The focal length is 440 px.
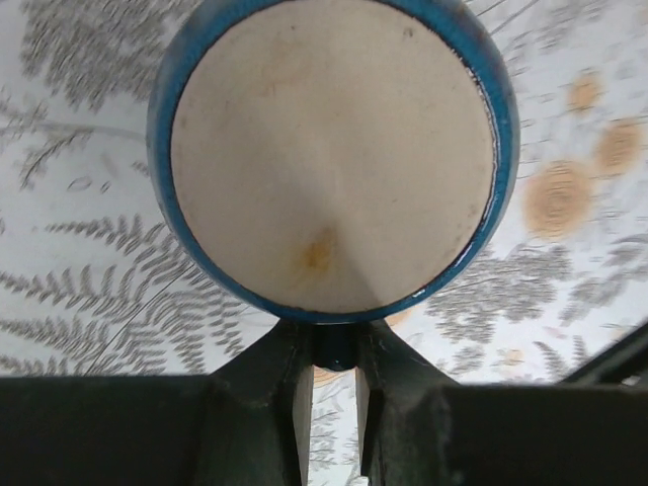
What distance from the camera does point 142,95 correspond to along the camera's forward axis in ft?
0.56

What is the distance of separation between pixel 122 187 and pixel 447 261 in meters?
0.14

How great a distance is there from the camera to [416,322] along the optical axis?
0.744 feet

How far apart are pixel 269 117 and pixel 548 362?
9.66 inches

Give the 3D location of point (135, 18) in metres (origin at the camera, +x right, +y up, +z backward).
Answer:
(-0.070, 0.083, -0.163)

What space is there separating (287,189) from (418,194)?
26 mm

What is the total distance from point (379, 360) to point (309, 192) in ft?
0.12

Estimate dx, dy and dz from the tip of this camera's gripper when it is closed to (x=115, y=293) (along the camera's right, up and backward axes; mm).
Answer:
(-94, -1, -42)

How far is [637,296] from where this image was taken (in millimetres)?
254

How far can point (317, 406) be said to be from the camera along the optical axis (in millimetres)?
230

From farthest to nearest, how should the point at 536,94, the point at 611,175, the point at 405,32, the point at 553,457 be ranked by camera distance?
the point at 611,175
the point at 536,94
the point at 405,32
the point at 553,457

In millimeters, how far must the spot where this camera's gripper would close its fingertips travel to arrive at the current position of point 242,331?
76

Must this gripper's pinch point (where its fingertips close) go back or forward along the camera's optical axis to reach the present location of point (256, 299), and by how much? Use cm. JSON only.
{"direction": "back", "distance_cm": 5.4}

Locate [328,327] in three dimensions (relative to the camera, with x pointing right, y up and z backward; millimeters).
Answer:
(1, -22, -114)

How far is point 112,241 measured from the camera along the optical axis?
185 millimetres

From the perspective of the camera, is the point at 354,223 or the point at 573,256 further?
the point at 573,256

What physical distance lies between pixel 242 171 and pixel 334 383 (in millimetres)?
169

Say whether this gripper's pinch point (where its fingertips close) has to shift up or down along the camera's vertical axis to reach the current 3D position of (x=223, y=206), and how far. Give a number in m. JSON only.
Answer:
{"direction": "up", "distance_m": 0.028}

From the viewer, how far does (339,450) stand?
0.791 ft

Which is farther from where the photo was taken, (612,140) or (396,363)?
(612,140)

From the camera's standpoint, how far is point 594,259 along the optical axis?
239 millimetres

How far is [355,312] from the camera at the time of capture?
0.316ft

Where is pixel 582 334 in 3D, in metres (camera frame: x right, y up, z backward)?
(0.156, -0.055, -0.254)

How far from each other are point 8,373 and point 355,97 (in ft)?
0.66

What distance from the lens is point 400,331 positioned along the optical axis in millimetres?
226

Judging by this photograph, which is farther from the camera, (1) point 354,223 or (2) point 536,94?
(2) point 536,94

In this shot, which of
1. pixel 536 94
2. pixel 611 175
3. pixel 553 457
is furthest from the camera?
pixel 611 175
